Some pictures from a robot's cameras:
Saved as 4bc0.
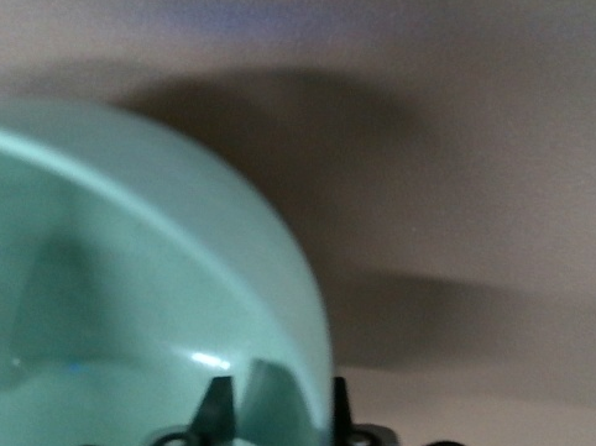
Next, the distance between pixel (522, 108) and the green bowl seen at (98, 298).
16.6cm
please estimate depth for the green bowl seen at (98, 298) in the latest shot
19.2cm
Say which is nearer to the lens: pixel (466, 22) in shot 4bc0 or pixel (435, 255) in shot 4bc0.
Pixel (466, 22) in shot 4bc0
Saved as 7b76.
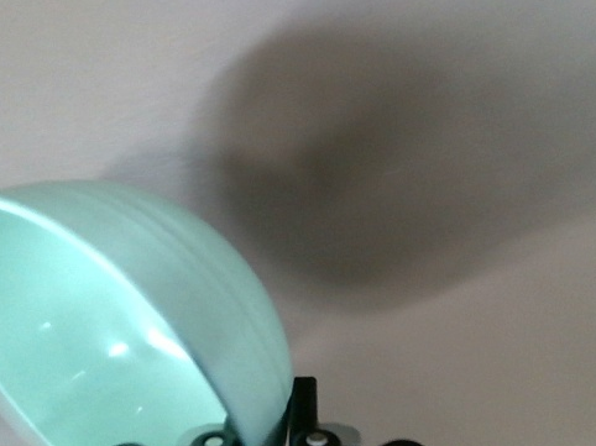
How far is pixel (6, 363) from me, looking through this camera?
17.3cm
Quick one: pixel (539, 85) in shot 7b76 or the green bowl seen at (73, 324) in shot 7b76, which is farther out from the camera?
The green bowl seen at (73, 324) in shot 7b76
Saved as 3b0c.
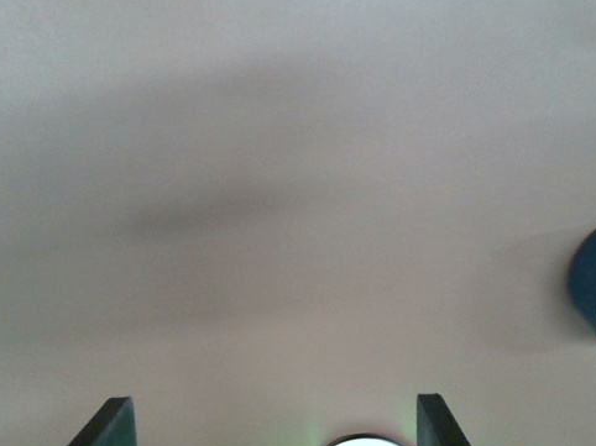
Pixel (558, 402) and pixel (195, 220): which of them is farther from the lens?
Pixel (558, 402)
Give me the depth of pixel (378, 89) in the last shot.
48.2cm
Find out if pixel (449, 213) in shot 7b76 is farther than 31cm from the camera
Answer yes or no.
No
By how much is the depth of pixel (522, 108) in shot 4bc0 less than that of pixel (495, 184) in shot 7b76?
7.1cm
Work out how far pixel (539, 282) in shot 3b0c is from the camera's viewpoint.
56.8cm
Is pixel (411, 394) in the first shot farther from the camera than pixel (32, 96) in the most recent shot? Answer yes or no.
No
